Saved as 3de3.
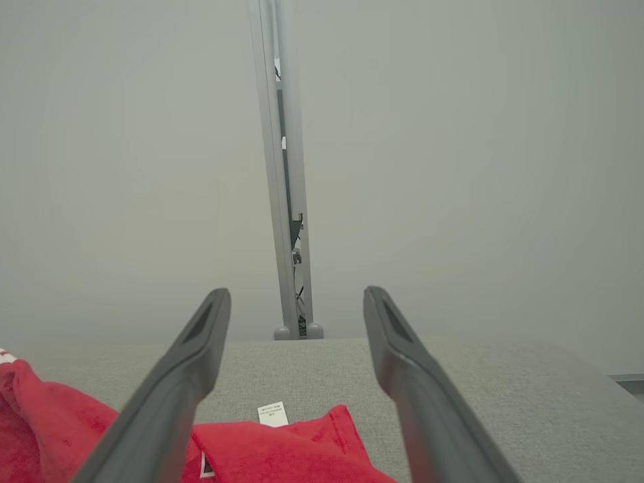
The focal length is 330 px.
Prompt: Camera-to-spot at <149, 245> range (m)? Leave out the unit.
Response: 0.691

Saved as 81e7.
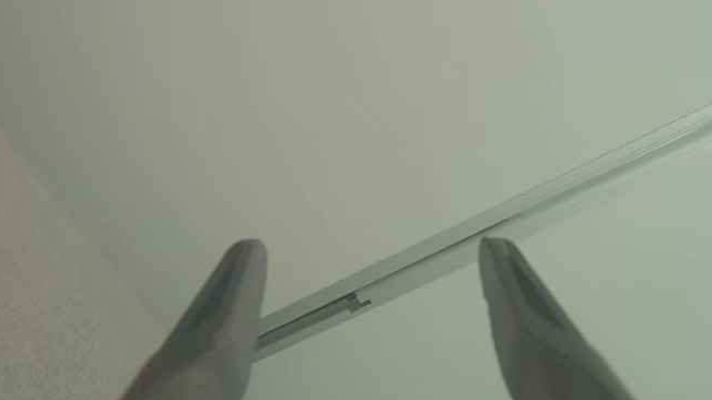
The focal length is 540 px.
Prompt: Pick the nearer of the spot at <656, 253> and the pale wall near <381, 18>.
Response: pale wall near <381, 18>

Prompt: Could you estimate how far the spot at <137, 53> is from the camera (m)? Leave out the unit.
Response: 0.617

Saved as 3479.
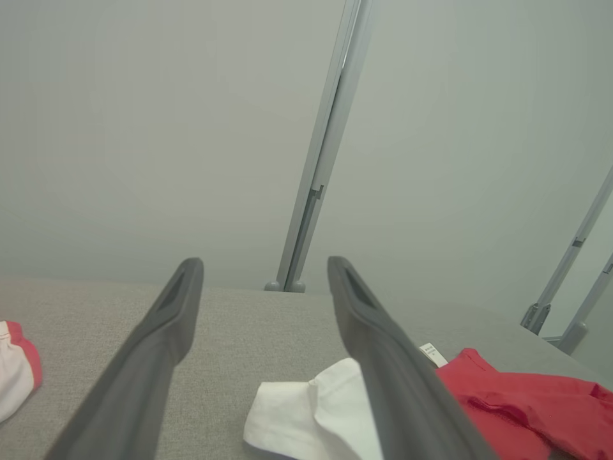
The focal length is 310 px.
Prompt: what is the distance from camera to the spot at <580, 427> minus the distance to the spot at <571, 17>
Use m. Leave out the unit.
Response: -0.506

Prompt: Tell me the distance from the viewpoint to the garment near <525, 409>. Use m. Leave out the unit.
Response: 0.296

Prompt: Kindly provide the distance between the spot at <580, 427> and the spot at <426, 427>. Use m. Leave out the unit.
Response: 0.392

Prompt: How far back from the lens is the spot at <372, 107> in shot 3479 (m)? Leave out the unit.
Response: 0.740

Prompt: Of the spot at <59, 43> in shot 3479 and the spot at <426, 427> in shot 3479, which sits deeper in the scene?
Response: spot at <59, 43> in shot 3479

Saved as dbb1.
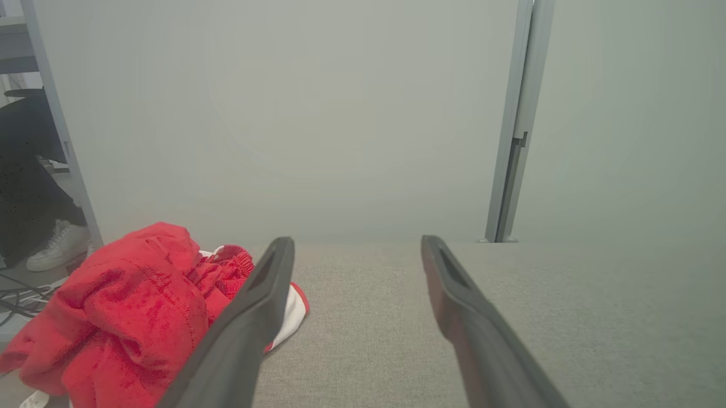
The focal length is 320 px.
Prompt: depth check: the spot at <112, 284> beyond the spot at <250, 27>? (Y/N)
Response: N

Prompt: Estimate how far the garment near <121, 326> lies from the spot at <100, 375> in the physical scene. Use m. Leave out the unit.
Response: 0.039

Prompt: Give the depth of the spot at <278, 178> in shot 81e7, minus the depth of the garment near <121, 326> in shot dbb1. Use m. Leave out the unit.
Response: 0.507

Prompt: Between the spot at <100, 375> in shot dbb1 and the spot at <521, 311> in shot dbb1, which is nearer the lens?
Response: spot at <100, 375> in shot dbb1

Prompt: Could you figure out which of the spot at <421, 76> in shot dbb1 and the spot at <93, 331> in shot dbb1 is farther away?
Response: spot at <421, 76> in shot dbb1

